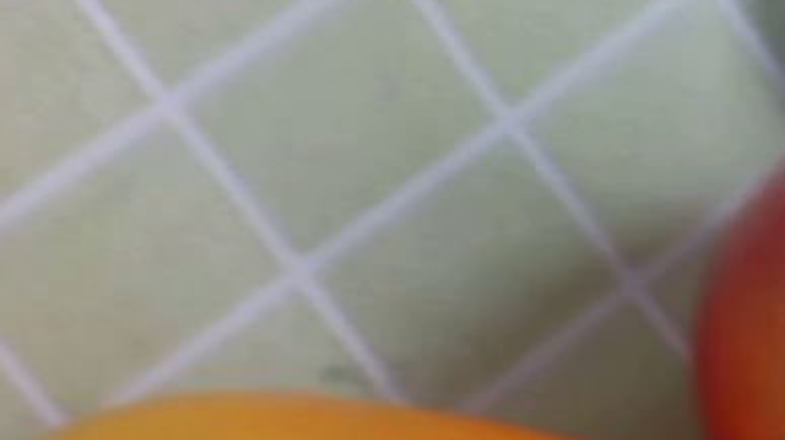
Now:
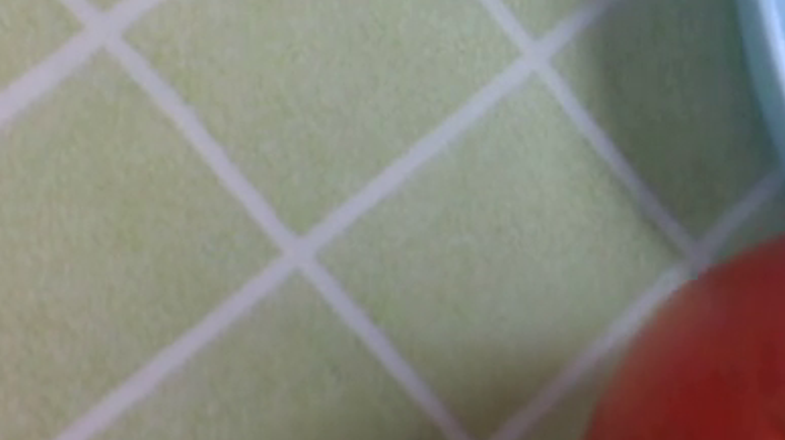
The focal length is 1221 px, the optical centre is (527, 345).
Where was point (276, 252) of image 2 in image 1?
[493, 118]
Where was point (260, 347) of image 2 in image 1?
[475, 187]
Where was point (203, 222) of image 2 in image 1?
[441, 92]
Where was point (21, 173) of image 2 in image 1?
[317, 52]
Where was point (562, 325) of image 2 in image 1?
[710, 186]
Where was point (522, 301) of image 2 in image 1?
[678, 165]
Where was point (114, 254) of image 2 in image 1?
[377, 113]
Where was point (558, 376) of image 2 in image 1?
[703, 225]
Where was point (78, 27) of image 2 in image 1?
out of view
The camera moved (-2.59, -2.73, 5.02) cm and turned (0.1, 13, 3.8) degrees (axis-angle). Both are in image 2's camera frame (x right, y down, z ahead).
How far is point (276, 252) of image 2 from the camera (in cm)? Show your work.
Same point in image 1: (493, 118)
Lens distortion: small
Without the rotation = (493, 118) rotated by (-0.1, -13, -3.8) degrees = (194, 125)
Shift in y = 125 − 252 = -127 px
Pixels from centre = 125 − 345 = -220 px
Depth = (focal length × move down − pixels from centre × move ahead) ÷ shift = (1221 × (-2.73) − (-220) × 5.02) ÷ (-127) = (-3333.33 − (-1104.4)) ÷ (-127) = -2228.93 ÷ (-127) = 17.6 cm
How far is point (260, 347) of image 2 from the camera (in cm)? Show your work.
Same point in image 1: (475, 187)
Lens distortion: small
Without the rotation = (475, 187) rotated by (-0.1, -13, -3.8) degrees = (179, 197)
Shift in y = 197 − 347 = -150 px
Pixels from centre = 197 − 345 = -148 px
Depth = (focal length × move down − pixels from centre × move ahead) ÷ shift = (1221 × (-2.73) − (-148) × 5.02) ÷ (-150) = (-3333.33 − (-742.96)) ÷ (-150) = -2590.37 ÷ (-150) = 17.3 cm
